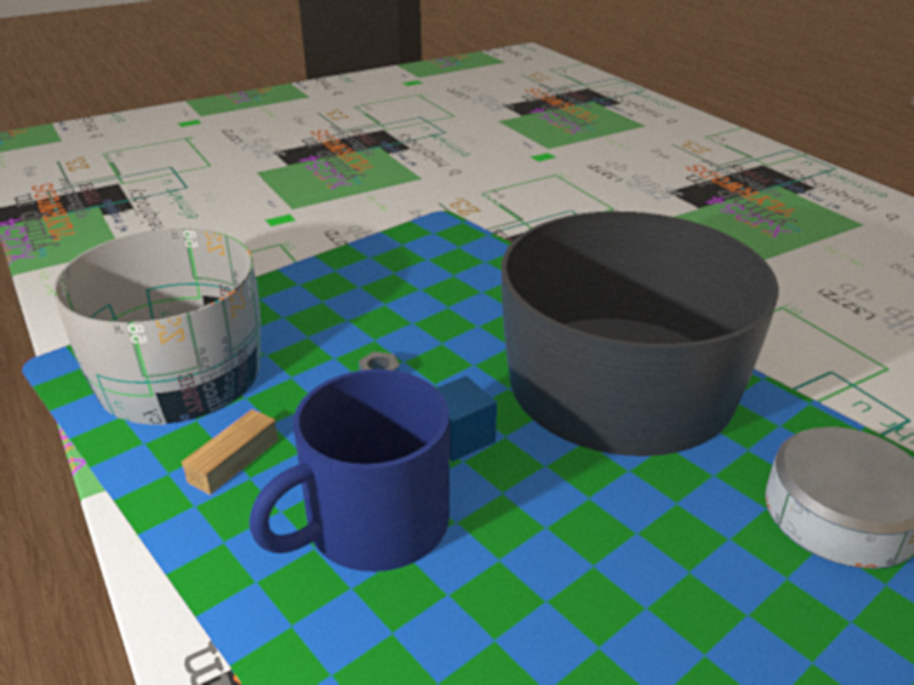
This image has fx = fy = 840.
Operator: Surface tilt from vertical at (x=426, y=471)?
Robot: about 0 deg
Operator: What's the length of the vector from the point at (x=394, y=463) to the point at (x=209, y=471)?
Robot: about 14.2 cm
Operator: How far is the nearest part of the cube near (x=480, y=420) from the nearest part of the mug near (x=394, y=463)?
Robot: about 2.1 cm
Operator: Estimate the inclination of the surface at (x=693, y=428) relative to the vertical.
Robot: about 8 deg
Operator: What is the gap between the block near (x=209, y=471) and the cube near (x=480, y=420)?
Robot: about 9.5 cm
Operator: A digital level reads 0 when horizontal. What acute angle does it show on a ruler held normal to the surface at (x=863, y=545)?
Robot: about 0 deg
